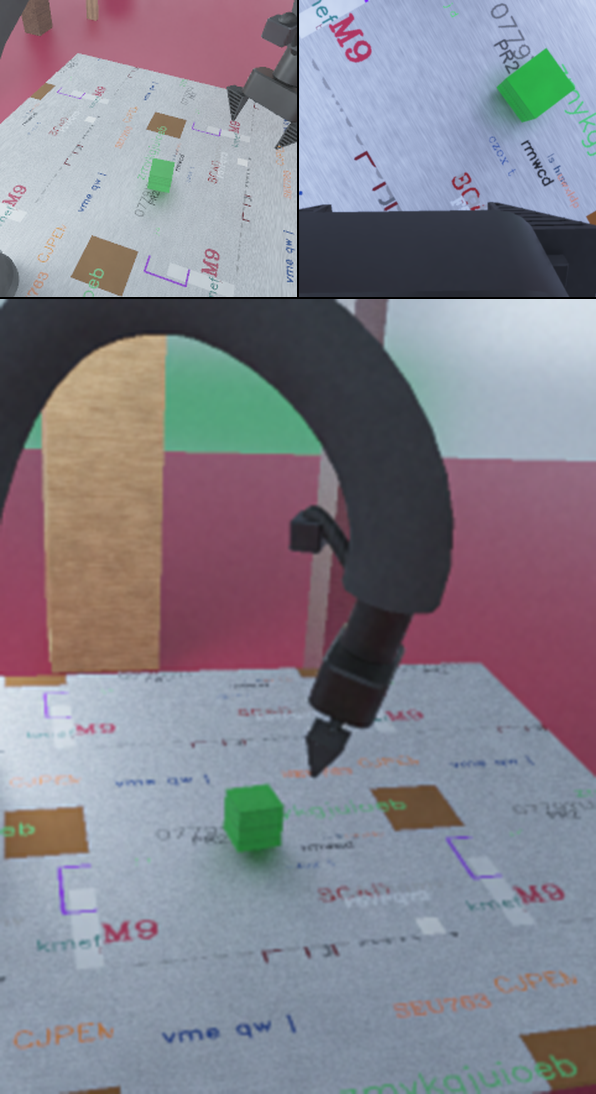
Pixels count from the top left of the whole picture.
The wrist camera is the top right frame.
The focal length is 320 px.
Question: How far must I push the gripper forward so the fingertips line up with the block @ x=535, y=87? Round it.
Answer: about 13 cm

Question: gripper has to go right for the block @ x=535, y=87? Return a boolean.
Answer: true

